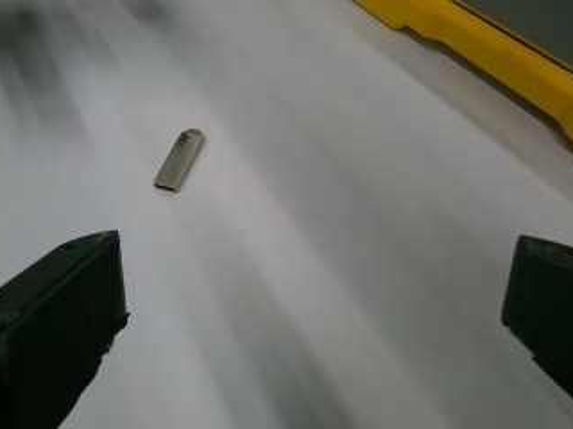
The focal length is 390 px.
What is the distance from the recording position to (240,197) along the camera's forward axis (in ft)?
0.619

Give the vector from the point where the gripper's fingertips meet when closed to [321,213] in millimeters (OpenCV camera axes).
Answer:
(11, -7, 68)

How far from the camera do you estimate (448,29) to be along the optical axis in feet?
0.690

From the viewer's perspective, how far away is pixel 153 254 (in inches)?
6.92

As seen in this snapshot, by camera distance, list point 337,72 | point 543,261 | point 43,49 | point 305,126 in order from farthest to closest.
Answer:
1. point 43,49
2. point 337,72
3. point 305,126
4. point 543,261

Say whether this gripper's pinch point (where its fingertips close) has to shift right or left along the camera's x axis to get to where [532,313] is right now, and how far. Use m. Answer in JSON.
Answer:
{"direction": "right", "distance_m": 0.046}

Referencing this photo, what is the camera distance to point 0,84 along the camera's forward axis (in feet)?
0.817

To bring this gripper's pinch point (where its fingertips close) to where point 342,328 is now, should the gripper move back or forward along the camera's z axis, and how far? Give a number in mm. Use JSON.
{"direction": "forward", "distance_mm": 40}

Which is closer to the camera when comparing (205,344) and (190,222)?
(205,344)

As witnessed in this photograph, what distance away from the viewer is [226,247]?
0.574 ft

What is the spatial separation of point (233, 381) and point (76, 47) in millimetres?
250

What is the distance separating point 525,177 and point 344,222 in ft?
0.283

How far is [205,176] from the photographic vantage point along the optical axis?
19.7 centimetres

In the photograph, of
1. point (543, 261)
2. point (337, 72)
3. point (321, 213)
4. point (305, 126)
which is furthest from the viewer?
point (337, 72)

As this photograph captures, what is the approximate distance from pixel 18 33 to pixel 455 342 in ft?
1.128

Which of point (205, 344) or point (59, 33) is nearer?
point (205, 344)

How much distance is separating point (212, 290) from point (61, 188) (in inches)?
4.12

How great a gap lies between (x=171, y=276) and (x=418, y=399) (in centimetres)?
10.9

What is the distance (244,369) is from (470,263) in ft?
0.330

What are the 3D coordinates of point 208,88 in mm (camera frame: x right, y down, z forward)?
(-47, -76, 231)

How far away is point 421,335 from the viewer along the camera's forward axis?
14.9 cm

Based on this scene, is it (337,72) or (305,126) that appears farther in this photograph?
(337,72)

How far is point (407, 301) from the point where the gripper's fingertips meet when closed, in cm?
6.7

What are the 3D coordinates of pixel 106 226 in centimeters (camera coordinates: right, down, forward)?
(-8.8, 0.6, 18.6)

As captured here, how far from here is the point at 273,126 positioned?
0.693ft

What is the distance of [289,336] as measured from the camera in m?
0.152

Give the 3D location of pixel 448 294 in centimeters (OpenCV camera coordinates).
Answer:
(6.4, 3.2, 15.7)
